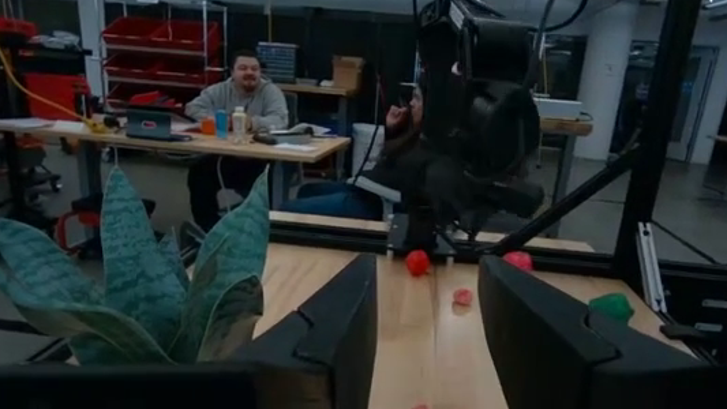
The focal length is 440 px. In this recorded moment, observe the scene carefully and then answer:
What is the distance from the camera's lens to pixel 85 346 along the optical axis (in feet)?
0.842

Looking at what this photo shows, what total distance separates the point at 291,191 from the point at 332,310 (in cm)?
255.2

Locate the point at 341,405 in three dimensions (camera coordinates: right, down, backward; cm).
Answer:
(-0.3, 3.0, -6.5)

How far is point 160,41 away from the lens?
17.356ft

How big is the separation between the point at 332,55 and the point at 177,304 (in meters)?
5.081

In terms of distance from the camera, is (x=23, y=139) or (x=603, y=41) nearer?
(x=23, y=139)

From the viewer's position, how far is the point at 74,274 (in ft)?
0.943

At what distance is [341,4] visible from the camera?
508.2 centimetres

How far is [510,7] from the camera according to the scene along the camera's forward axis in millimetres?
4866

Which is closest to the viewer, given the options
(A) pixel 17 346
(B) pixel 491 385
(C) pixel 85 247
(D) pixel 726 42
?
(B) pixel 491 385

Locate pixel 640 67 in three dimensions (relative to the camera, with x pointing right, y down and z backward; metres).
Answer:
(3.070, -1.520, -4.675)

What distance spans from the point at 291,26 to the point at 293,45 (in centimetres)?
35.6

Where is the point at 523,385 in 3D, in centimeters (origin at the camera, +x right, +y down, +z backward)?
(2.9, 3.3, -7.9)

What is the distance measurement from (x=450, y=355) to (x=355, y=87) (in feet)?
14.779

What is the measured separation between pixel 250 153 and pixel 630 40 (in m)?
4.552

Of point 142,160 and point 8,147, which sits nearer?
point 8,147

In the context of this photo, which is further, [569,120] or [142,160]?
[142,160]

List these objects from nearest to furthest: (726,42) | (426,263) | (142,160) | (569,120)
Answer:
(426,263) → (569,120) → (142,160) → (726,42)

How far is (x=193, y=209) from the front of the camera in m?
3.219

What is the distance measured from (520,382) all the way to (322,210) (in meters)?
1.978

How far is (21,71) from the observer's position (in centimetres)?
269.5

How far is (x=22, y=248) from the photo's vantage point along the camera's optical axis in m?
0.275

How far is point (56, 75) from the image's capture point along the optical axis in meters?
2.718
